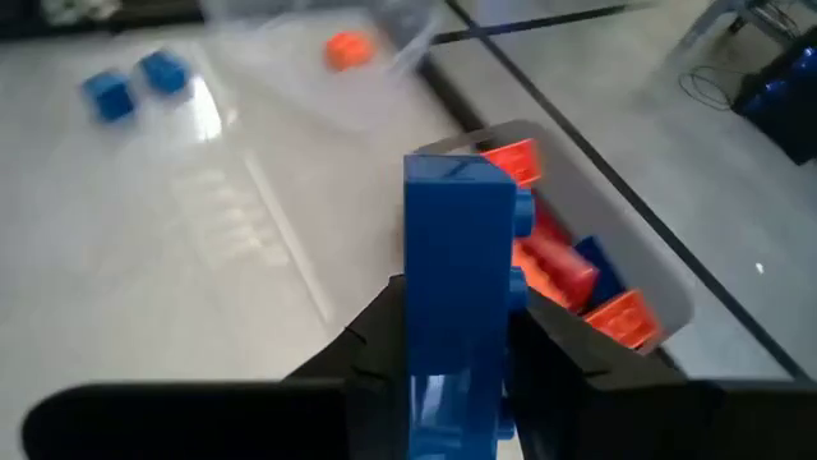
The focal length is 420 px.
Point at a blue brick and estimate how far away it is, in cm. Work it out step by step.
Position in the image: (162, 65)
Edges: (147, 81), (184, 62)
Size in the image = √((184 − 147)² + (81 − 62)²) = 42 px
Actual size ≈ 3.8 cm
Distance = focal length × actual size / size in the image = 420 × 3.8 / 42 = 38.0 cm
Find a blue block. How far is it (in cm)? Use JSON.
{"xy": [469, 210], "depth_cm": 7.5}
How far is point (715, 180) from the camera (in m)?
1.729
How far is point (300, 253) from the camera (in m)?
0.331
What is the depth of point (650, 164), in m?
1.701
